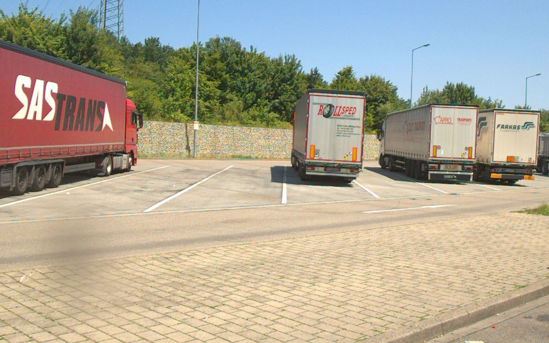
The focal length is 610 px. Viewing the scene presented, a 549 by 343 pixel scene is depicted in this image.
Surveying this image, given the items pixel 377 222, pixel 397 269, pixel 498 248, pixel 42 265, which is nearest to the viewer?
pixel 397 269

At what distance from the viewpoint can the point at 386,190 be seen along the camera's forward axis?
84.7 ft

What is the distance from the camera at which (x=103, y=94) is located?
2482 centimetres

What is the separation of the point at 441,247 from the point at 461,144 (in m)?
23.7

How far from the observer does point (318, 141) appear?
26.5 metres

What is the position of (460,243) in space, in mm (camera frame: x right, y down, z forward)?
(2991, 1102, 9738)

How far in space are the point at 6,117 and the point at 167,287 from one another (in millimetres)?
12175

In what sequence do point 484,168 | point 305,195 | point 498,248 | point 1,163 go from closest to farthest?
1. point 498,248
2. point 1,163
3. point 305,195
4. point 484,168

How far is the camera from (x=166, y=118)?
49.7m

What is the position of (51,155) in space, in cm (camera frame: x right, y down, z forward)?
(-710, -48, 1973)

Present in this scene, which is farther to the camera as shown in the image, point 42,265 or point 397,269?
point 42,265

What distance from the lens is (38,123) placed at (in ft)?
61.3

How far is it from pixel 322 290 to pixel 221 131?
148 ft

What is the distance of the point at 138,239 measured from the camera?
10.5m

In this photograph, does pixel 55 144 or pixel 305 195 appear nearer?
pixel 55 144

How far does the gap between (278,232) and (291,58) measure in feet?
170

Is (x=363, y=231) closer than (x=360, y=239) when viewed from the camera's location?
No

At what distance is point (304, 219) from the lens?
1412 centimetres

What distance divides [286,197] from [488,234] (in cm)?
1049

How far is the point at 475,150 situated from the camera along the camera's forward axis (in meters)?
31.8

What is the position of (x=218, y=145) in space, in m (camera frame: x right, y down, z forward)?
(-4.58, -2.04, 50.58)

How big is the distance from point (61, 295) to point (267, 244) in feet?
12.5

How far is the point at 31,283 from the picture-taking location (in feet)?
21.2
